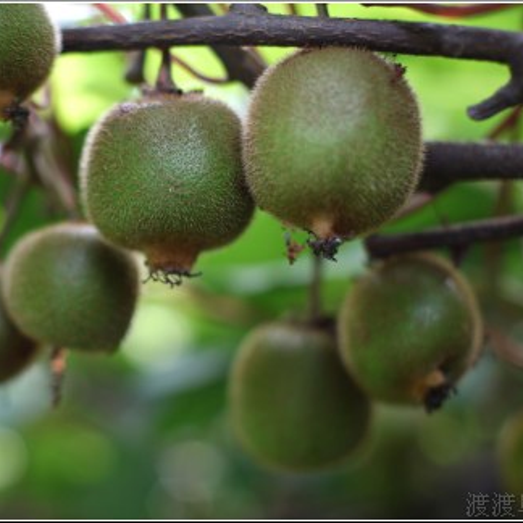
Of the dried blossom remnant on fruit near column 170, row 275 and the kiwi fruit near column 333, row 142, nearest the camera position is the kiwi fruit.
The width across the kiwi fruit near column 333, row 142 works out to 5 cm.
The thick brown branch near column 330, row 31 appears at a camera distance of 42 cm.
